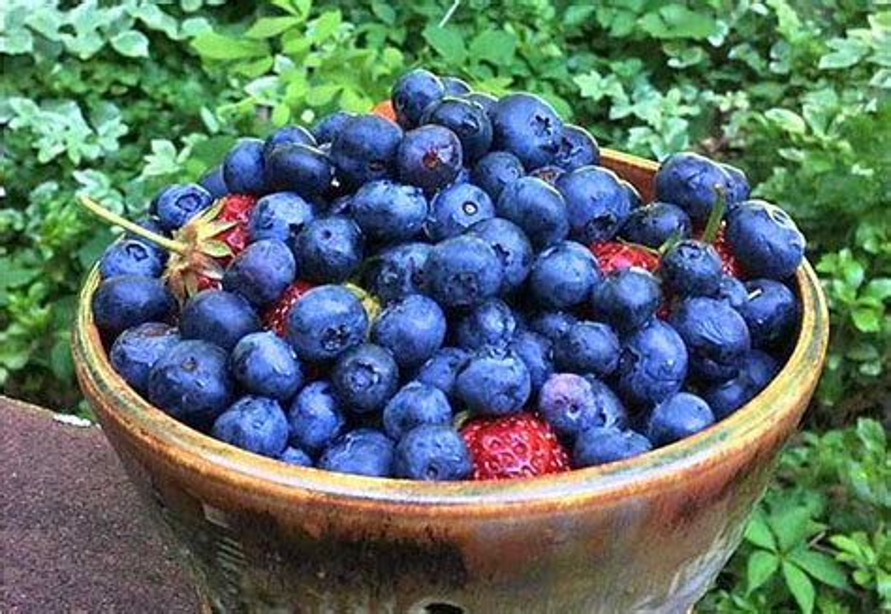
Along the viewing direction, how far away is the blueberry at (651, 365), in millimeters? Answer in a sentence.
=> The z-distance from the camera to the blueberry at (651, 365) is 374 millimeters.
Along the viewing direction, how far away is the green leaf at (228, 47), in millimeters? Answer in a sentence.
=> The z-distance from the camera to the green leaf at (228, 47) is 730 millimeters.
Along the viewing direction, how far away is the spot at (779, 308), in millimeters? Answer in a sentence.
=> The z-distance from the camera to the spot at (779, 308) is 395 millimeters.
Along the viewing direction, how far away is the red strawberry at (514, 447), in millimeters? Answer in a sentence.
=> The z-distance from the camera to the red strawberry at (514, 447) is 362 millimeters.
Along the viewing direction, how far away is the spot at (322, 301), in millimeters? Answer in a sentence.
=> The z-distance from the camera to the spot at (322, 301) is 369 millimeters.
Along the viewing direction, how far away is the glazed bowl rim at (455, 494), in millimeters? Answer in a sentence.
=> The z-distance from the camera to the glazed bowl rim at (455, 494) is 348 millimeters.
